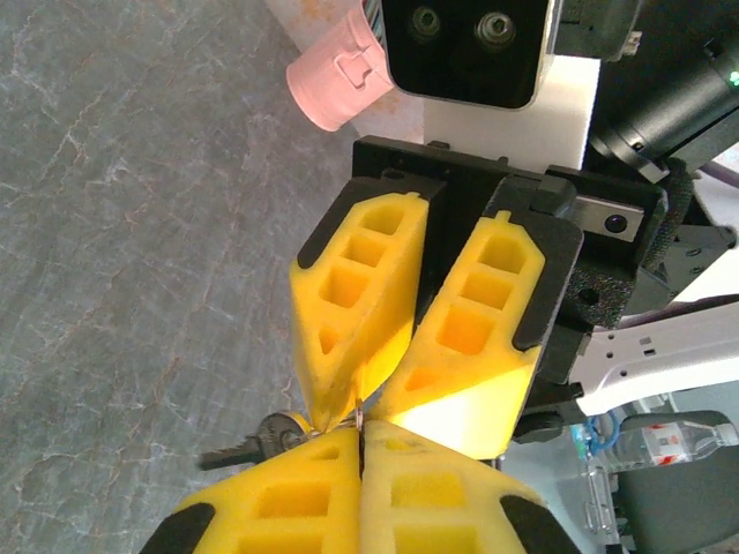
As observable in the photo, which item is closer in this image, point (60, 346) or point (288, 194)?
point (60, 346)

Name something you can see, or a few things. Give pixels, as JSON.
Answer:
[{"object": "key", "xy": [268, 439]}]

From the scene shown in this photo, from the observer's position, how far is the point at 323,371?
9.7cm

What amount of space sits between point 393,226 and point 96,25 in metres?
0.335

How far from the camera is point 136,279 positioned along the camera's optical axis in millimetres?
280

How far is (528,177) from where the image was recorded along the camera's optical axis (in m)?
0.130

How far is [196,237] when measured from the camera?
1.080 ft

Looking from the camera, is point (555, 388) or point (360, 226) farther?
point (555, 388)

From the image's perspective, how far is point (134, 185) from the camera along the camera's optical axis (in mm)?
305

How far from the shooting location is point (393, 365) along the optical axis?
138 mm

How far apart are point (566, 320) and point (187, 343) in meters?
0.231

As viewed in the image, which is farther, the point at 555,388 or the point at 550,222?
the point at 555,388

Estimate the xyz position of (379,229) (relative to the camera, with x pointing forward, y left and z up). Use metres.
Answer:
(0.128, -0.004, 0.014)

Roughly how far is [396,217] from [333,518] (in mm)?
84

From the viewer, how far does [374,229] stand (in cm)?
12.8

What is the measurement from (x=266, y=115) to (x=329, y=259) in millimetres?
384

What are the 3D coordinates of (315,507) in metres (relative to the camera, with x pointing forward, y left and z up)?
(0.071, 0.008, -0.036)

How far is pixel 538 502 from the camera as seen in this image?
2.45 inches
